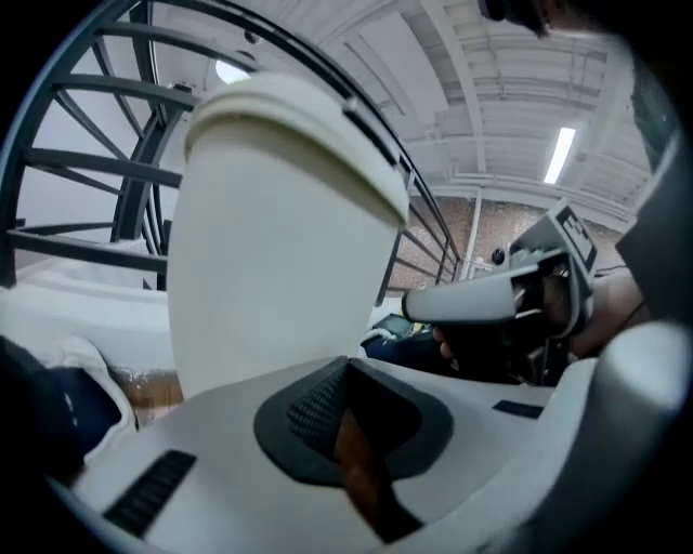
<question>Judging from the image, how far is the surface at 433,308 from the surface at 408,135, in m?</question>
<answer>4.44 m</answer>
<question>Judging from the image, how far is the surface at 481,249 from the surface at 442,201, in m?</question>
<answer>1.69 m</answer>
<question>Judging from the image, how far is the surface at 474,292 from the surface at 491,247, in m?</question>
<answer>4.65 m</answer>
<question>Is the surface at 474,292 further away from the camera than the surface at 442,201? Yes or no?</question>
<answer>No</answer>
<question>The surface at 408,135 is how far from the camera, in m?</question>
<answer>2.89 m</answer>
